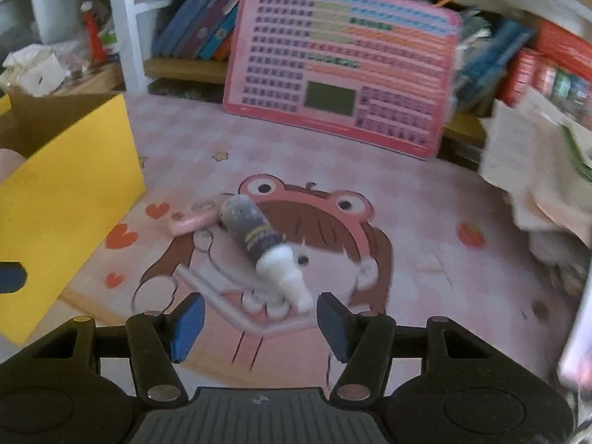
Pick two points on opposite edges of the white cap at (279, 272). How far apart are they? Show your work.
True size ~ 4.7 cm
Opposite edges: (269, 249), (294, 305)
Apparent size = sqrt((294 - 269)**2 + (305 - 249)**2) = 61 px
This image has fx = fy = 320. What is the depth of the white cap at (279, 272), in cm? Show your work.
Depth = focal length * true size / apparent size = 320 * 4.7 / 61 = 24.7 cm
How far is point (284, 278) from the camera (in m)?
0.239
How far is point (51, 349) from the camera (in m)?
0.066
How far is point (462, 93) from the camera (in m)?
0.395
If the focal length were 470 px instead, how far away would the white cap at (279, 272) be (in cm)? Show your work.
Depth = focal length * true size / apparent size = 470 * 4.7 / 61 = 36.2 cm
